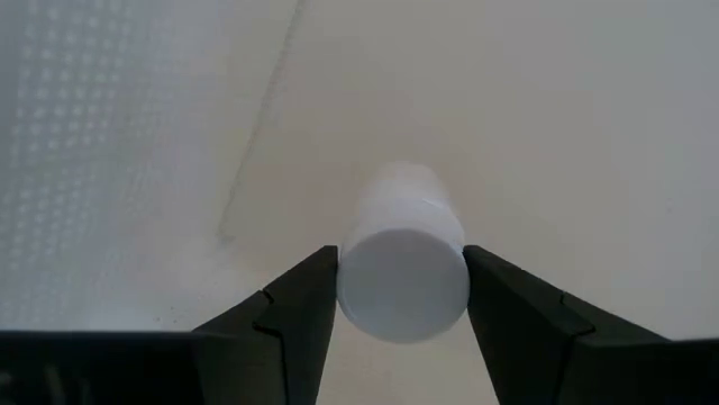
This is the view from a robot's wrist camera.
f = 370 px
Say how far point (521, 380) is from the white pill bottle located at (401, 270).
It comes to 0.03 m.

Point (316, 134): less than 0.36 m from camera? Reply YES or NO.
YES

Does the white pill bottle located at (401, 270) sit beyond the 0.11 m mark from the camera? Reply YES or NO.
NO

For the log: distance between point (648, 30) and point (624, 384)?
Estimated: 0.17 m.

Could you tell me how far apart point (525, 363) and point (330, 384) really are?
My estimate is 0.18 m.

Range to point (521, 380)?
Depth: 0.07 m.

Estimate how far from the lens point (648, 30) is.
It's 0.15 m away.

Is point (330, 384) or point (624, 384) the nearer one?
Point (624, 384), by the look of it.

